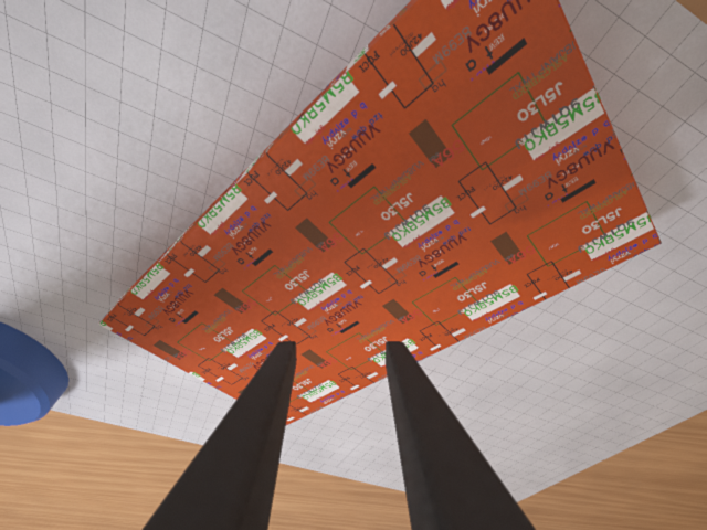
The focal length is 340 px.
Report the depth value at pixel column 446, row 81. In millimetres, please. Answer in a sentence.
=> The range from the camera to pixel column 446, row 81 is 96 millimetres.
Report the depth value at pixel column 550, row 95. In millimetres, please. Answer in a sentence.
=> The range from the camera to pixel column 550, row 95 is 97 millimetres.
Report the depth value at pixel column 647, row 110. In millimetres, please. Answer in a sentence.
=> The range from the camera to pixel column 647, row 110 is 118 millimetres.
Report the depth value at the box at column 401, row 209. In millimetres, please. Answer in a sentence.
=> The range from the camera to the box at column 401, row 209 is 120 millimetres.
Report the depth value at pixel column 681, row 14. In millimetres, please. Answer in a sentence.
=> The range from the camera to pixel column 681, row 14 is 102 millimetres.
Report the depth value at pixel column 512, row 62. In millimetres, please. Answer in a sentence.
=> The range from the camera to pixel column 512, row 62 is 92 millimetres.
